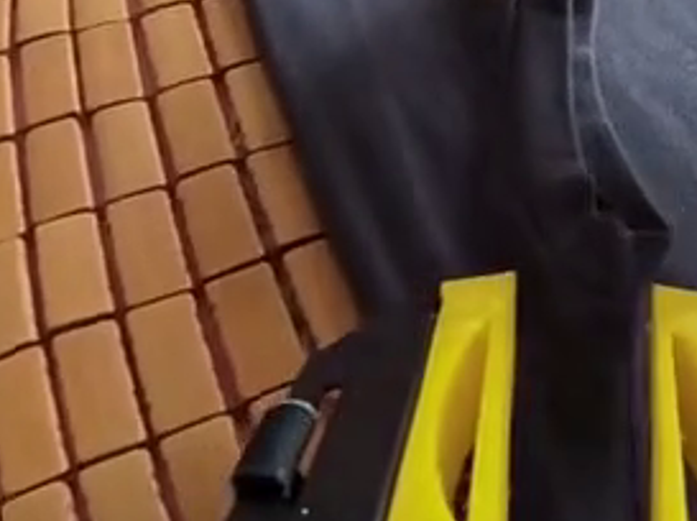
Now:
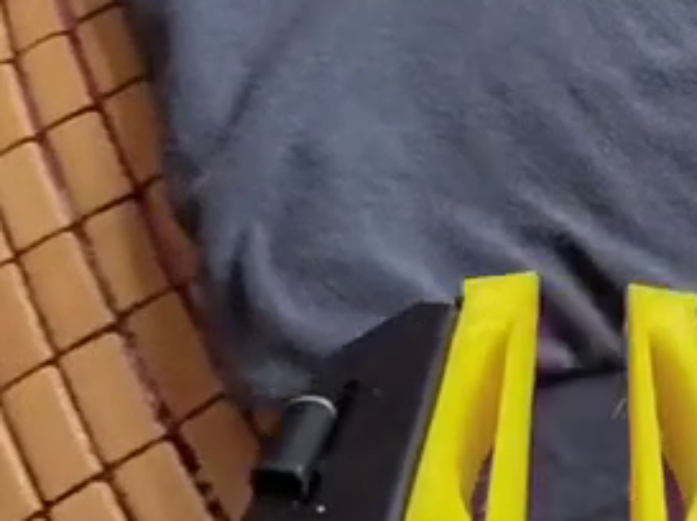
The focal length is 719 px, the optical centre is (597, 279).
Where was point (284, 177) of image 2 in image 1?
out of view
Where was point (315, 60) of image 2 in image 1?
out of view
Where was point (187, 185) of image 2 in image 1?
out of view
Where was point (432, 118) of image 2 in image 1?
out of view
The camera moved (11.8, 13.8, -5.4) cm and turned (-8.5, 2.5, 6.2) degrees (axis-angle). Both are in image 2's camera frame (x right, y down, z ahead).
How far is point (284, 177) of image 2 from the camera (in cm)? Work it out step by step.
Same point in image 1: out of view, so can't triangulate
Depth ≈ 21.1 cm
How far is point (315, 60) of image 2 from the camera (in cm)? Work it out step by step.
Same point in image 1: out of view, so can't triangulate
Depth ≈ 22.5 cm
